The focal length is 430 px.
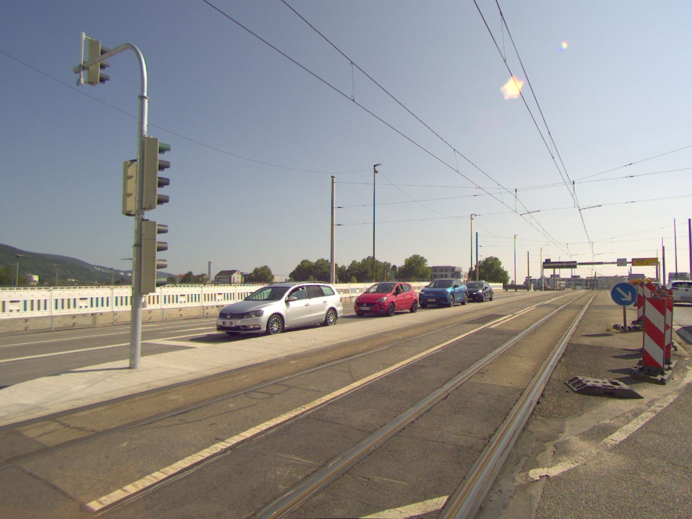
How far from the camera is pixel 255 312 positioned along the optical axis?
11.3 m

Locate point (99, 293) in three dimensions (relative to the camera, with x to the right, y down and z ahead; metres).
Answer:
(-9.66, 1.30, 16.79)

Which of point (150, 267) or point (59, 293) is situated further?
point (59, 293)

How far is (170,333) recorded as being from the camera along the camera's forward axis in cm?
1296

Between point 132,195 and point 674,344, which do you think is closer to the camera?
point 132,195

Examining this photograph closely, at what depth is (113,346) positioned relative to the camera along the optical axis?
10501mm

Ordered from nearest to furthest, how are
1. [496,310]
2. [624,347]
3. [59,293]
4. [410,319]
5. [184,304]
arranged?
[624,347] → [410,319] → [59,293] → [496,310] → [184,304]

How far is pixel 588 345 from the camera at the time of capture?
873 centimetres

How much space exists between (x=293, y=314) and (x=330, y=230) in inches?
888

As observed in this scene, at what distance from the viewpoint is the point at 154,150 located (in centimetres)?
710

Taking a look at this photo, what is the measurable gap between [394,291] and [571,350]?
425 inches

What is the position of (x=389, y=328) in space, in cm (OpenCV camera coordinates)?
(124, 187, 1205)

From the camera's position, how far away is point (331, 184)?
115 feet

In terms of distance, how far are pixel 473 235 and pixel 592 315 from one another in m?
59.1

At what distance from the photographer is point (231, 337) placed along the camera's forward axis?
37.4 feet

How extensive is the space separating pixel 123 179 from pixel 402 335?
6.78 m

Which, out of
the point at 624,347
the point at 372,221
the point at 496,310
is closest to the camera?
the point at 624,347

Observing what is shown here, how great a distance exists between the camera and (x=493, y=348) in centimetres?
856

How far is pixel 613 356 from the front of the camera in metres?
7.73

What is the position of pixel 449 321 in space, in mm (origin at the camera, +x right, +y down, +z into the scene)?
(3326, 1912, 13668)

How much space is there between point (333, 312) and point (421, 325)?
10.5 feet

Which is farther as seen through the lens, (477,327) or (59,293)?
(59,293)

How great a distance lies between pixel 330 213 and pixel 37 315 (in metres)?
22.7
